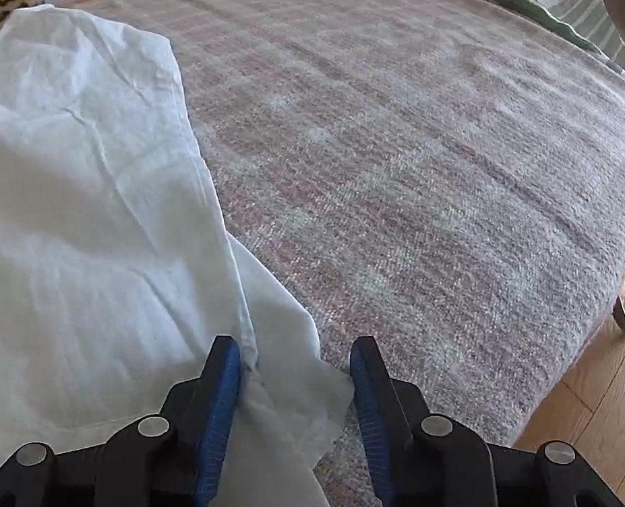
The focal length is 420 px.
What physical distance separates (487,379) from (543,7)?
54.0 cm

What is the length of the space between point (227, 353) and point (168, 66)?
0.640 ft

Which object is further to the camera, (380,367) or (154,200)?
(154,200)

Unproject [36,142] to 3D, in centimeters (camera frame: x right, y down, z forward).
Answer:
(-13.1, -5.3, 16.1)

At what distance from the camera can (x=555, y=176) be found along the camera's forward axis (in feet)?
0.65

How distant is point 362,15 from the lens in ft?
1.12

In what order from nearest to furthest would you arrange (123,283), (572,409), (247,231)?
(123,283) → (247,231) → (572,409)

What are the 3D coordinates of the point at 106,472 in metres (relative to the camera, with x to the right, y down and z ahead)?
(-0.037, 0.040, 0.061)

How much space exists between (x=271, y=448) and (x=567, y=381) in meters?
0.58

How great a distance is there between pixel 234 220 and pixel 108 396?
0.08m

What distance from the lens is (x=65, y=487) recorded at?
2.36 inches

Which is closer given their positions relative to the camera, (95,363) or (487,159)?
(95,363)

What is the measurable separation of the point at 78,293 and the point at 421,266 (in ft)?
0.39

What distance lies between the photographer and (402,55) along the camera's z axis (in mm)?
281

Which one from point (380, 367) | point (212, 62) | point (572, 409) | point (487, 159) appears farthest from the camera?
point (572, 409)

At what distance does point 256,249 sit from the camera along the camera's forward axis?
0.15 m

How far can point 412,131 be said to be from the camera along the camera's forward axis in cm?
21.1

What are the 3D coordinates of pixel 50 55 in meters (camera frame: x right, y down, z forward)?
(-0.173, -0.131, 0.212)

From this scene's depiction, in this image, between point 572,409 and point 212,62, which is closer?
point 212,62

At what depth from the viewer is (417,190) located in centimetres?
17.8

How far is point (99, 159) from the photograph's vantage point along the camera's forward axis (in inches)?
6.25

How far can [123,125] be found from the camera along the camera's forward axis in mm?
179

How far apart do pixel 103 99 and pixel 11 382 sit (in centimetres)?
15.8
